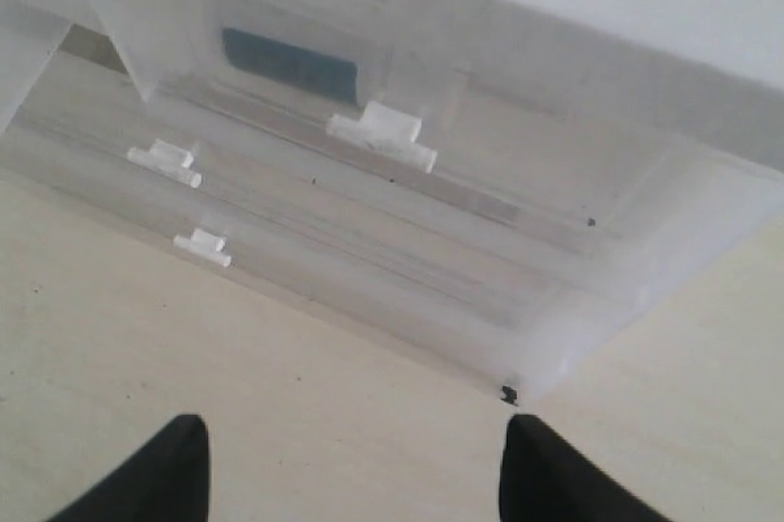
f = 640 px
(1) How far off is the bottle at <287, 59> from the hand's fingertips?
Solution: about 105 mm
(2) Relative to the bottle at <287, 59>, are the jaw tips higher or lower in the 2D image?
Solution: lower
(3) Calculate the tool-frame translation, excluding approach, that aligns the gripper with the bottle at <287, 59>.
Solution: left: 18 mm, then up: 68 mm
